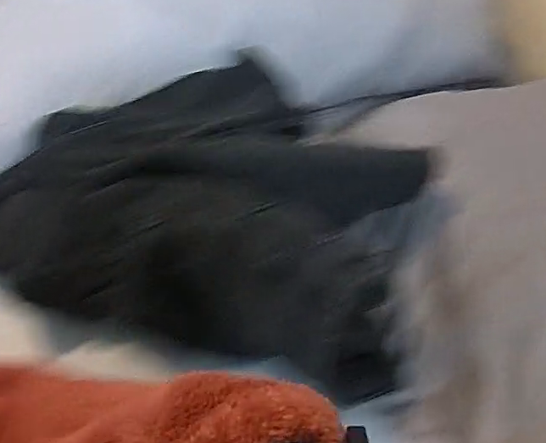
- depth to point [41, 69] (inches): 26.7
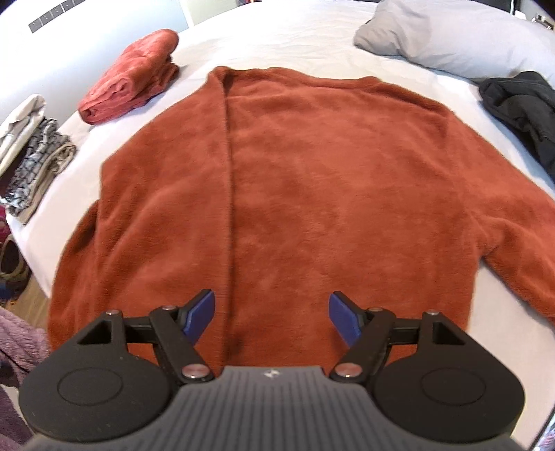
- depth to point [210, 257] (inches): 9.1
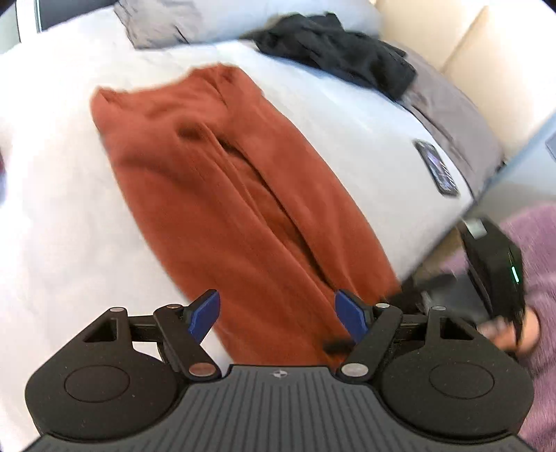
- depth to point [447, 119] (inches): 21.9
